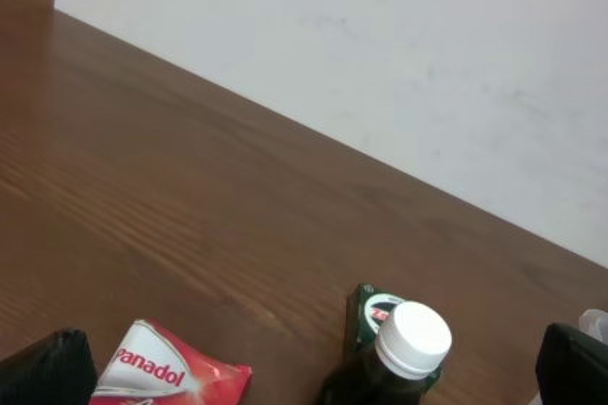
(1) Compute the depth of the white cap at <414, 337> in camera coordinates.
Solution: Approx. 20.4 centimetres.
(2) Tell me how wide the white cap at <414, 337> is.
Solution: Approx. 3.0 centimetres.
